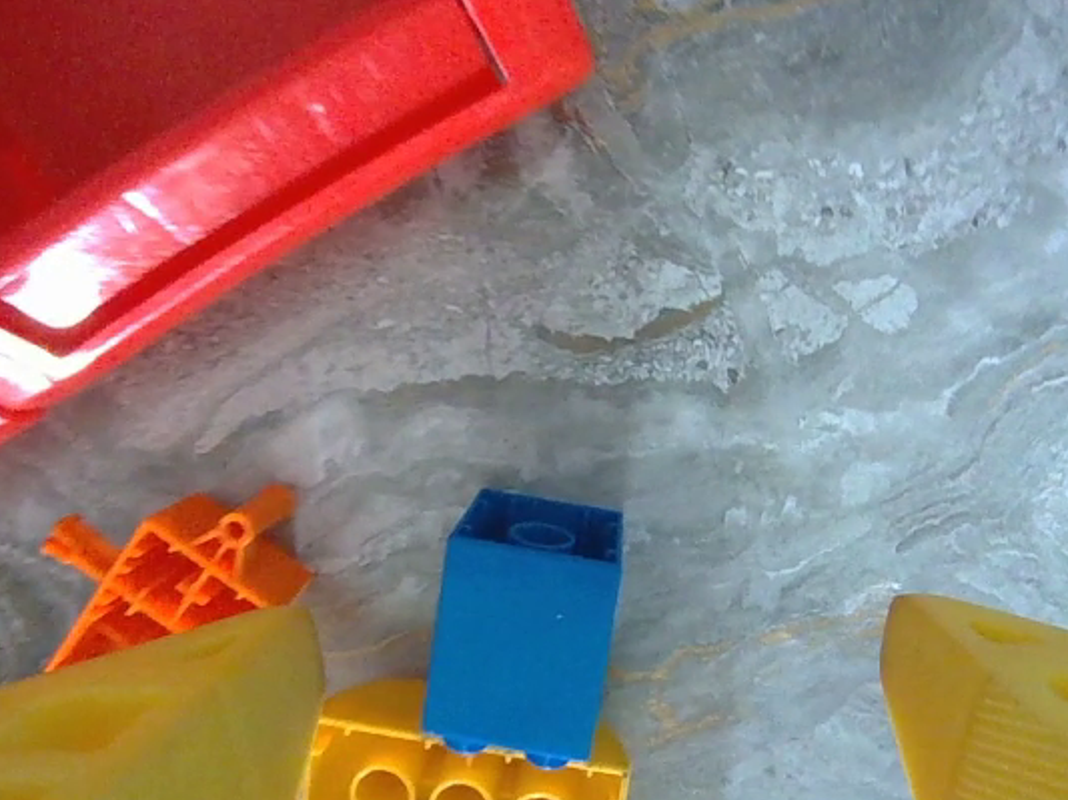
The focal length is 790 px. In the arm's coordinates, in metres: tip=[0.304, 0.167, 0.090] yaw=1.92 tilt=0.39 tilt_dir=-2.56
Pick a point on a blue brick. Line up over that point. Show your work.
Blue brick: pixel (527, 626)
Going straight down, the gripper lands at: (632, 487)
Error right in the picture ≈ -0.017 m
Error up in the picture ≈ -0.018 m
Picture right, in the arm's axes = (cos(yaw), sin(yaw)) = (cos(1.92), sin(1.92)) = (-0.342, 0.940)
Picture up, in the arm's axes = (-sin(yaw), cos(yaw)) = (-0.940, -0.342)
Move = error right × picture right + error up × picture up = -0.017 × (-0.342, 0.940) + (-0.018) × (-0.940, -0.342) = (0.023, -0.010) m
Target = tip + move = (0.304, 0.167) + (0.023, -0.010) = (0.327, 0.157) m
Length of the move = √(0.023² + (-0.010)²) = 0.025 m
Already lined up (within 0.02 m)? 0.025 ≥ 0.02, so no
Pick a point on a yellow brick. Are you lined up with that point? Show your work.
Yellow brick: pixel (461, 776)
Going straight down, the gripper lands at: (632, 487)
Error right in the picture ≈ -0.033 m
Error up in the picture ≈ -0.053 m
Picture right, in the arm's axes = (cos(yaw), sin(yaw)) = (cos(1.92), sin(1.92)) = (-0.342, 0.940)
Picture up, in the arm's axes = (-sin(yaw), cos(yaw)) = (-0.940, -0.342)
Move = error right × picture right + error up × picture up = -0.033 × (-0.342, 0.940) + (-0.053) × (-0.940, -0.342) = (0.061, -0.013) m
Target = tip + move = (0.304, 0.167) + (0.061, -0.013) = (0.365, 0.154) m
Length of the move = √(0.061² + (-0.013)²) = 0.062 m
Lined up (within 0.02 m)? 0.062 ≥ 0.02, so no
